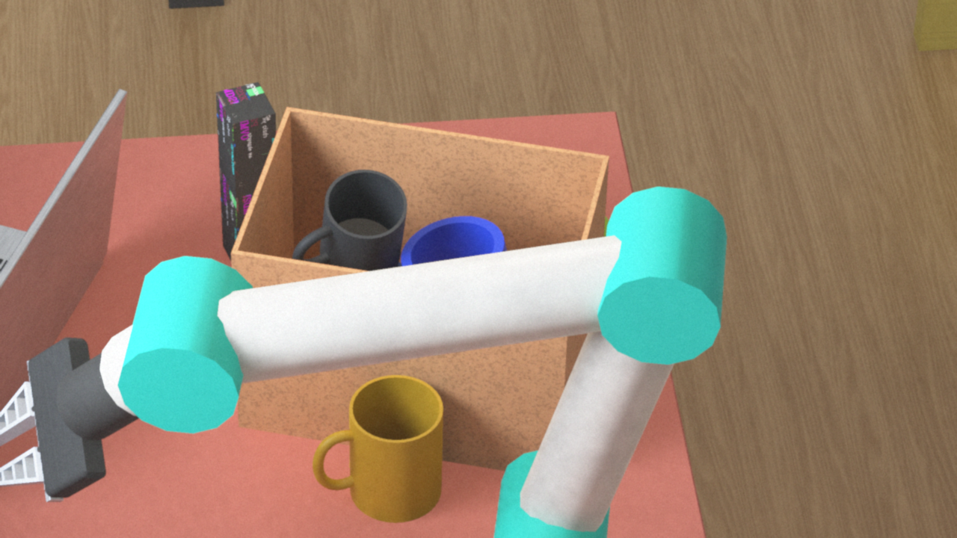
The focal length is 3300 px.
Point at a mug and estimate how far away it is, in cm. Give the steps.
Pixel: (390, 449)
Endpoints: (357, 506), (434, 389)
Span in pixels = √((434 - 357)² + (506 - 389)²) = 140 px
Physical span ≈ 12.8 cm
Depth = focal length × physical span / span in pixels = 3300 × 12.8 / 140 = 301.7 cm
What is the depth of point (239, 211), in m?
3.12
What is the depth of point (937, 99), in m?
4.51
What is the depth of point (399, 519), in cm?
295.1
